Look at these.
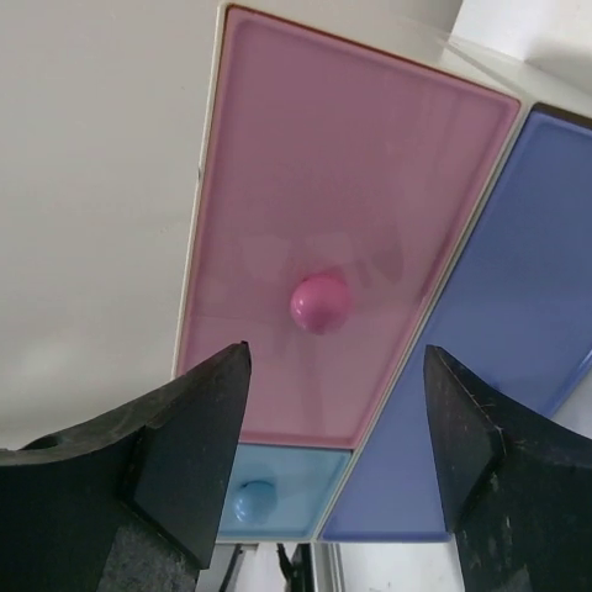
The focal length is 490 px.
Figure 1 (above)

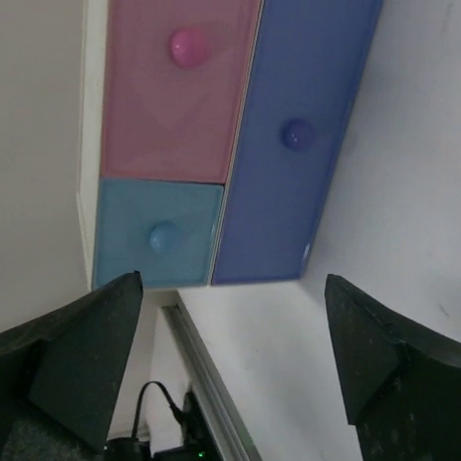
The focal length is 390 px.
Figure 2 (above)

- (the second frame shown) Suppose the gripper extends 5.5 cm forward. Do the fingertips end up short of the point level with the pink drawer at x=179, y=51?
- Yes.
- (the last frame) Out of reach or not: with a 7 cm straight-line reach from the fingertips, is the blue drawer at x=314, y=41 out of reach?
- Yes.
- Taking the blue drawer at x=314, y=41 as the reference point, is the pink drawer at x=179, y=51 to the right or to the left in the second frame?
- Left.
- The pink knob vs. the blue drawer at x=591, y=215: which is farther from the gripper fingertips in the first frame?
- The blue drawer.
